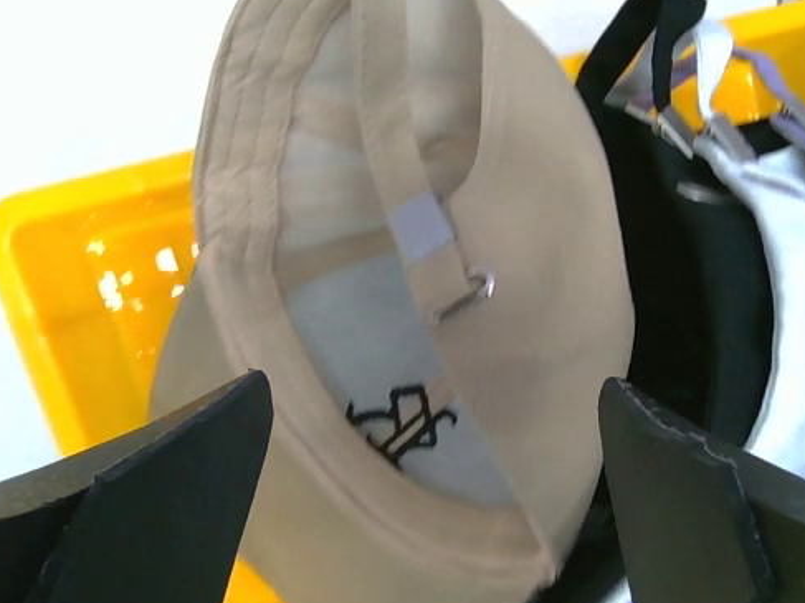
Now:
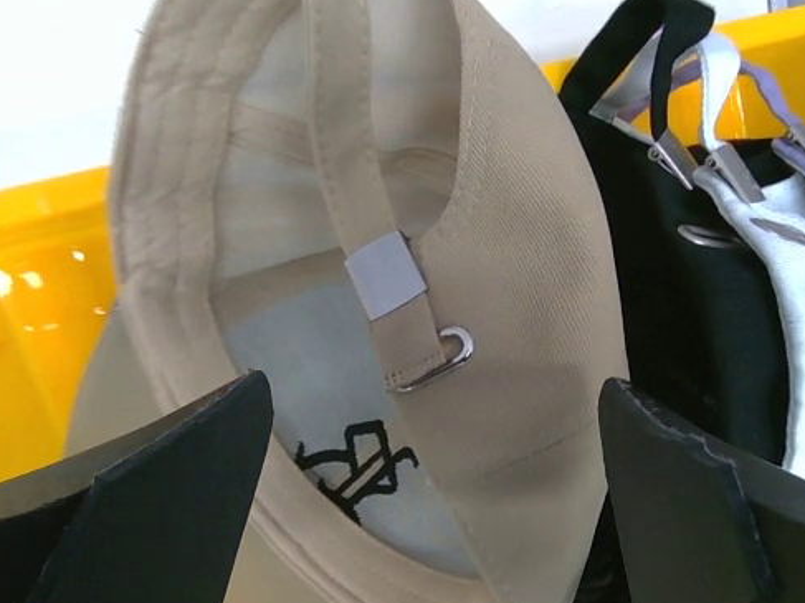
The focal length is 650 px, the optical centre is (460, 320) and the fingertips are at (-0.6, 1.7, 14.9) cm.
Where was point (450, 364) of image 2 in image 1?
[475, 296]
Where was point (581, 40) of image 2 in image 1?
[594, 35]
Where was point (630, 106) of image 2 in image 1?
[643, 94]
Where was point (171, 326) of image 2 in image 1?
[240, 288]
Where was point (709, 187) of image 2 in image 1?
[706, 152]
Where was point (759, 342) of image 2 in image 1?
[746, 275]
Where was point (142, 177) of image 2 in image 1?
[221, 155]
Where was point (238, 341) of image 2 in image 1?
[297, 306]
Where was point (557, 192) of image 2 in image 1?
[566, 156]
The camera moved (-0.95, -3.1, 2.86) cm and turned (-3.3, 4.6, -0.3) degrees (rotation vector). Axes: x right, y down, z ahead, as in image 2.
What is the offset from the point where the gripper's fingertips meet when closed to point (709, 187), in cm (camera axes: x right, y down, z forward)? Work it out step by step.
In image 1: (706, 152)
Lens distortion: small
With the camera's turn undone = (706, 152) rotated by (3.3, -4.6, 0.3) degrees = (652, 118)
Shift in y = 118 − 187 = -69 px
Pixels from centre = 118 − 320 = -202 px
Depth = (focal length × move down − pixels from centre × move ahead) ÷ shift = (650 × (-3.1) − (-202) × 2.86) ÷ (-69) = (-2015 − (-577.72)) ÷ (-69) = -1437.28 ÷ (-69) = 20.8 cm
Right of the camera = (x − centre x) × depth ÷ focal length = (709 − 460) × 20.8 ÷ 650 = 8.0 cm
Down from the camera = (y − centre y) × depth ÷ focal length = (187 − 320) × 20.8 ÷ 650 = -4.3 cm
From the fingertips = (right, down, depth) − fingertips = (8.0, -4.3, 20.8) − (-0.6, 1.7, 14.9) = (8.6, -6.0, 5.9) cm
Would closing now pinch that exact spot? no
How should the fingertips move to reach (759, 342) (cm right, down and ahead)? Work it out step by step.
In image 1: (746, 275)
Lens distortion: small
With the camera's turn undone = (746, 275) rotated by (3.3, -4.6, 0.3) degrees = (687, 241)
Shift in y = 241 − 342 = -101 px
Pixels from centre = 241 − 320 = -79 px
Depth = (focal length × move down − pixels from centre × move ahead) ÷ shift = (650 × (-3.1) − (-79) × 2.86) ÷ (-101) = (-2015 − (-225.94)) ÷ (-101) = -1789.06 ÷ (-101) = 17.7 cm
Right of the camera = (x − centre x) × depth ÷ focal length = (759 − 460) × 17.7 ÷ 650 = 8.1 cm
Down from the camera = (y − centre y) × depth ÷ focal length = (342 − 320) × 17.7 ÷ 650 = 0.6 cm
From the fingertips = (right, down, depth) − fingertips = (8.1, 0.6, 17.7) − (-0.6, 1.7, 14.9) = (8.7, -1.1, 2.8) cm
Would closing now pinch that exact spot? no
